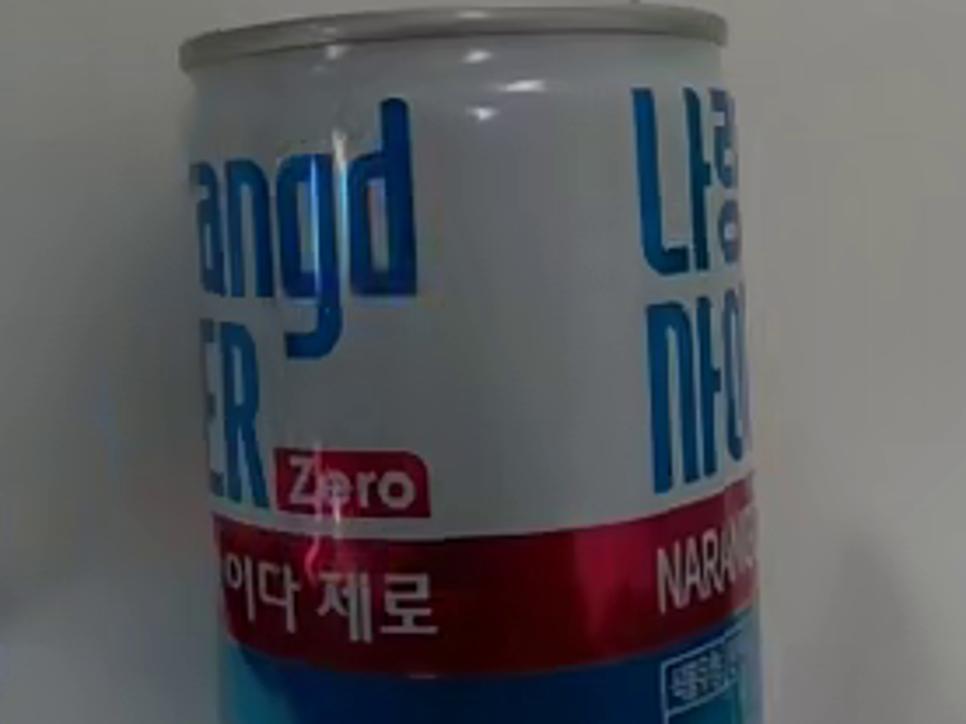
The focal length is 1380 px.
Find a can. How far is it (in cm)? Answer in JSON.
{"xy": [491, 648], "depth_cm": 11.2}
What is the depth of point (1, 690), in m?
0.15
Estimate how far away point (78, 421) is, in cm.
14.9
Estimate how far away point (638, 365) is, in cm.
11.6
